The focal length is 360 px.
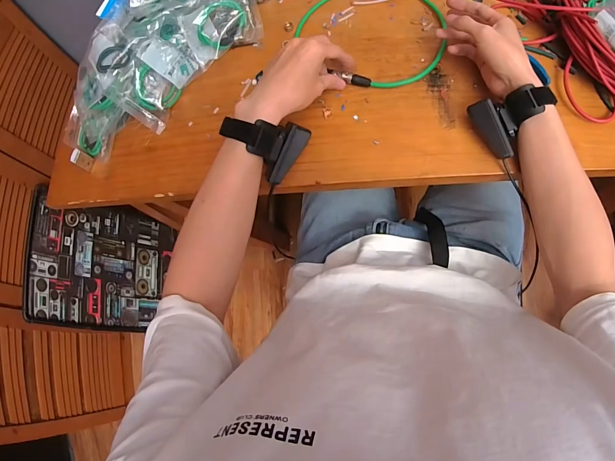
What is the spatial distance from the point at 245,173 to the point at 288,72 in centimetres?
11.6

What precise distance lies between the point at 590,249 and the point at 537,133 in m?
0.137

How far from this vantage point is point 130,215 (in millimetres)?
1252

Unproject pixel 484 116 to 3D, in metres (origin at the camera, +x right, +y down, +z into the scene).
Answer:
(0.191, -0.125, 0.349)

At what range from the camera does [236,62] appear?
50.8 cm

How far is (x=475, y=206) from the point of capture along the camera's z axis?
542mm

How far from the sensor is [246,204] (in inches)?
15.03

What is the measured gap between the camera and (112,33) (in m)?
0.486

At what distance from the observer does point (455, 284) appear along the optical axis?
398 millimetres

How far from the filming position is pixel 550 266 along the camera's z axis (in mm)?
324

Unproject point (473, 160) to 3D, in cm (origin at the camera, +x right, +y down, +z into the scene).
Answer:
(19.0, -8.1, 38.2)

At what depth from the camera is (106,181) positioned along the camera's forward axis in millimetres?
532

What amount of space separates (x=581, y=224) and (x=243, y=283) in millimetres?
1104

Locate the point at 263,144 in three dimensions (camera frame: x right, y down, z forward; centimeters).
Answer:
(-4.7, -8.7, 36.7)

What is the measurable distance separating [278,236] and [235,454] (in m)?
1.035

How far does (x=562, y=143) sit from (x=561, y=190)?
0.165ft

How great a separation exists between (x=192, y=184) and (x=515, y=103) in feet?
1.373

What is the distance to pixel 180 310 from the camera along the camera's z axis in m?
0.337

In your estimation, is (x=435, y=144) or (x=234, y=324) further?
(x=234, y=324)
